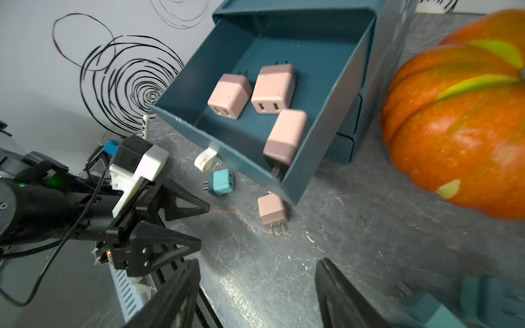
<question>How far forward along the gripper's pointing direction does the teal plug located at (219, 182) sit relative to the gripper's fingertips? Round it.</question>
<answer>24 centimeters or so.</answer>
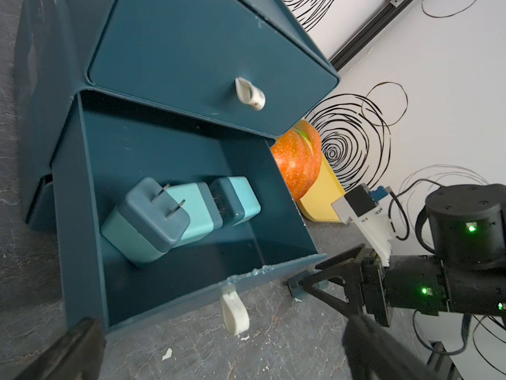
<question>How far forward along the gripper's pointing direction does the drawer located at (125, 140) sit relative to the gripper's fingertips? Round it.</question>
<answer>16 centimeters or so.</answer>
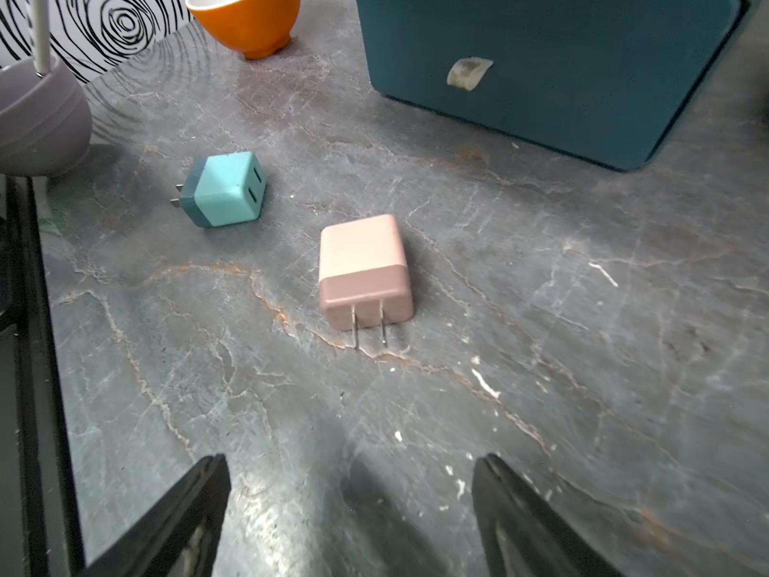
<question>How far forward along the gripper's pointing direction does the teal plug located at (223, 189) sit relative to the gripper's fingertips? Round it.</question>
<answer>14 centimeters or so.</answer>
